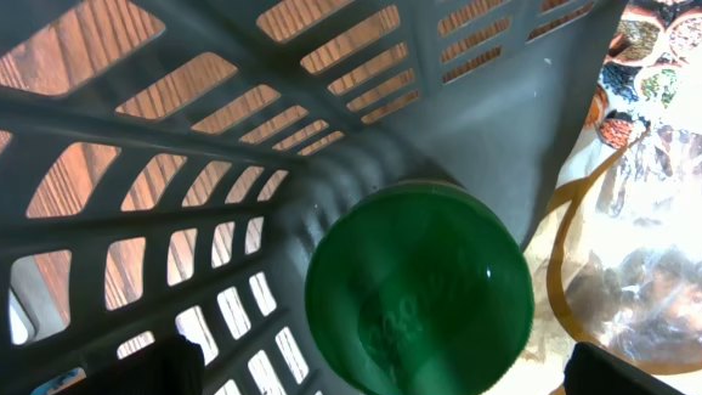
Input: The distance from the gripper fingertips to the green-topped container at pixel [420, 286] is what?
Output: 26 millimetres
